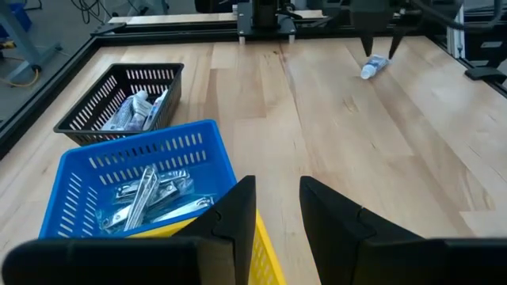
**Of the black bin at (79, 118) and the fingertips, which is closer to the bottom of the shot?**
the fingertips

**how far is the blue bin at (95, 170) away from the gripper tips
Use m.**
0.239 m

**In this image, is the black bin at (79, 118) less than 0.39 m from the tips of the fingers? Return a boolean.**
true

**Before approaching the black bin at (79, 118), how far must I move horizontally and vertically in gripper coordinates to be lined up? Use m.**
0.226 m left, 0.020 m down

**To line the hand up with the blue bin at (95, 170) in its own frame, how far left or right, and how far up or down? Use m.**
0.179 m left, 0.061 m down

